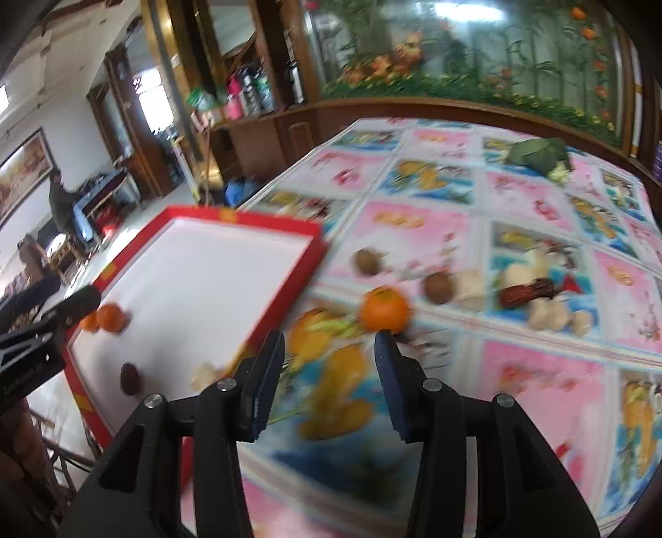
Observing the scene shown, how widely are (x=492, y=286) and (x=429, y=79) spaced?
1.268 metres

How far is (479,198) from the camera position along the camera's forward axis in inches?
10.51

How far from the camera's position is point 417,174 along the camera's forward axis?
1.088 feet

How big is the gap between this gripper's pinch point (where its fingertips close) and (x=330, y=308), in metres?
0.067

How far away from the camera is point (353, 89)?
110.1 cm

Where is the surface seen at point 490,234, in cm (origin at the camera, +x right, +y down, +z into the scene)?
(16.6, -4.0, 22.0)

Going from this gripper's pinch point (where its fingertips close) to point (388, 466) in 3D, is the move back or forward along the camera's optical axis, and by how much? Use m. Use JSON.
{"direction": "back", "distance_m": 0.021}

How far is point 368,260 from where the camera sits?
8.06 inches

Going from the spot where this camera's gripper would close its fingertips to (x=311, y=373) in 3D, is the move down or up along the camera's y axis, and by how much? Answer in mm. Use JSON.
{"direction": "down", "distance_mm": 30}

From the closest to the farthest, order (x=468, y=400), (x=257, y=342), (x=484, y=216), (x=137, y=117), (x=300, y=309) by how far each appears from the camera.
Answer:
(x=468, y=400), (x=257, y=342), (x=300, y=309), (x=484, y=216), (x=137, y=117)

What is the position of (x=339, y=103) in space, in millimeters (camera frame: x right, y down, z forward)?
(63, -896, 1135)

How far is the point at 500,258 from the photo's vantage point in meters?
0.196

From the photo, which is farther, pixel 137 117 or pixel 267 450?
pixel 137 117

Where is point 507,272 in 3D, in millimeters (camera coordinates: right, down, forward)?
(145, 0, 170)

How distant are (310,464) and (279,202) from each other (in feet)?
0.978

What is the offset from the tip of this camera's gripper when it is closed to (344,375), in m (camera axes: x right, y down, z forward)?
(0.009, 0.030, 0.026)

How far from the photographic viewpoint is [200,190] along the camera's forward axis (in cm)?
207.9

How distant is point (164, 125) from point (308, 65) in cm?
301.4

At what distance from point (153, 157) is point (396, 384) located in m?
3.906

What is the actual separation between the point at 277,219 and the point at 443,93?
1.218m

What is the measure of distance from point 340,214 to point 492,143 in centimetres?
36.6

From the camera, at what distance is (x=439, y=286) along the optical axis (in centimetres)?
17.1

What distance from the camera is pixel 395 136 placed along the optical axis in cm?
45.6

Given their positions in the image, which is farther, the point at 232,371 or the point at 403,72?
the point at 403,72

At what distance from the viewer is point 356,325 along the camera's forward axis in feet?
0.594

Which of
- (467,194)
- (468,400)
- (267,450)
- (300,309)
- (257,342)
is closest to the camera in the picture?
(468,400)

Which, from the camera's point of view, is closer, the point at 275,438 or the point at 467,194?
the point at 275,438
